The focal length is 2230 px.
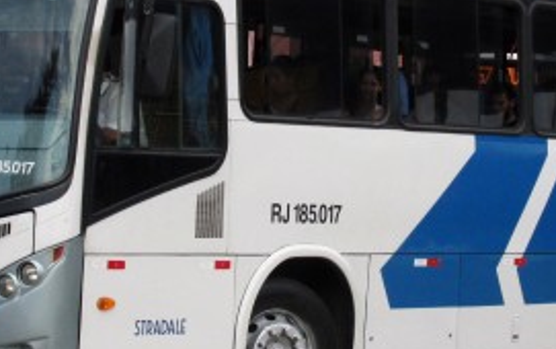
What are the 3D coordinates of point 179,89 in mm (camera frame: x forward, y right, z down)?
(13047, -576, -499)

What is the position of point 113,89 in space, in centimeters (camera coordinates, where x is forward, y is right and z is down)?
(1267, -93, -48)

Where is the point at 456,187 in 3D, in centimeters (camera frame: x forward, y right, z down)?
(1506, 121, 9)

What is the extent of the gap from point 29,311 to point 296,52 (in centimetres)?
265

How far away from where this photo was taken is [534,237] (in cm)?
1577

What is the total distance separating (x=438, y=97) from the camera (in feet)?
49.1

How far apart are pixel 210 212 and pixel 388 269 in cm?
174

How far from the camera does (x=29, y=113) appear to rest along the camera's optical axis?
12500 mm

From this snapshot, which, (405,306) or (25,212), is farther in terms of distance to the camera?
(405,306)

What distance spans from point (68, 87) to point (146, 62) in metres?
0.58

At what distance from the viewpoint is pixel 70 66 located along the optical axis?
12.5m

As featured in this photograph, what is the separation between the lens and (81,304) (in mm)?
12433

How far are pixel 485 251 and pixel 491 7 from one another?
1.72 m

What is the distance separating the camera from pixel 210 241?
1323cm

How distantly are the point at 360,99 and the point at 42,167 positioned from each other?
271 cm

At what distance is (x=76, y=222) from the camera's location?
1240 centimetres

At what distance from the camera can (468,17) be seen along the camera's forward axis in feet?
50.3

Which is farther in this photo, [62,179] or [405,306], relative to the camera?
[405,306]

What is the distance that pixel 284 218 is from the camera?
13734mm

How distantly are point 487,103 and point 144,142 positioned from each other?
3.43 metres
